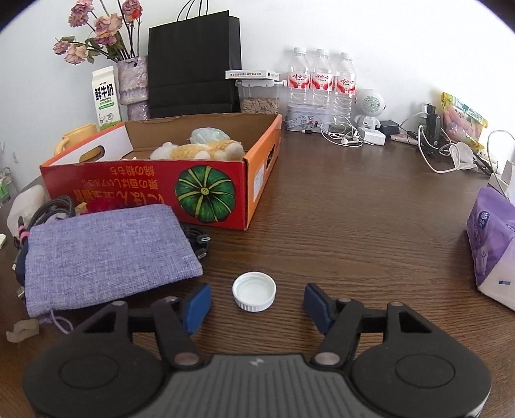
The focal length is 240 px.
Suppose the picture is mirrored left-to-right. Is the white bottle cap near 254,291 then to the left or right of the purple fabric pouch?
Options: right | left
left
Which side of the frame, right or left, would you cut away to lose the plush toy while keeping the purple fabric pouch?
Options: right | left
right
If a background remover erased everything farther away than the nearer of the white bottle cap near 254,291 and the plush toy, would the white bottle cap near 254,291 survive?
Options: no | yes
yes
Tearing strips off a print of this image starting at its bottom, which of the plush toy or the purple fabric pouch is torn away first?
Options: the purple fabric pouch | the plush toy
the purple fabric pouch
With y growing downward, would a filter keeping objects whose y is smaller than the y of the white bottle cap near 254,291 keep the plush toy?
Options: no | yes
yes
